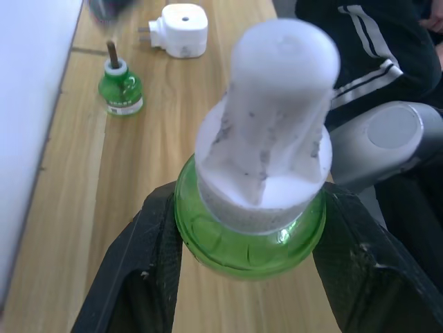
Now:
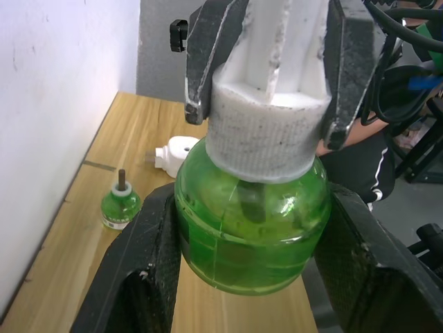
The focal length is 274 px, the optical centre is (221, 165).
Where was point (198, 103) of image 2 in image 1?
moved
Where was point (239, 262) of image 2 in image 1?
moved
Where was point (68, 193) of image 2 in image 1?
[62, 84]
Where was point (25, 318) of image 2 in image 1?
[51, 201]
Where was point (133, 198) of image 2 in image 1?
[132, 78]
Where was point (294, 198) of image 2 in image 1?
moved
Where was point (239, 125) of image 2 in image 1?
moved
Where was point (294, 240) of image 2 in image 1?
moved
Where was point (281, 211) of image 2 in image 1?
moved
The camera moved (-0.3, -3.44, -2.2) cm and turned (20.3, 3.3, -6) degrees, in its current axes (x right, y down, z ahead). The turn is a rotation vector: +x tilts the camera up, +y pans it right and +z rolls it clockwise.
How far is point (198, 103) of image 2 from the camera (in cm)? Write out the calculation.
Match in image 1: it moved, so can't triangulate
Estimated depth ~ 5.5 cm
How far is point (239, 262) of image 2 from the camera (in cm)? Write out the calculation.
Match in image 1: it moved, so can't triangulate
Estimated depth ~ 6.8 cm
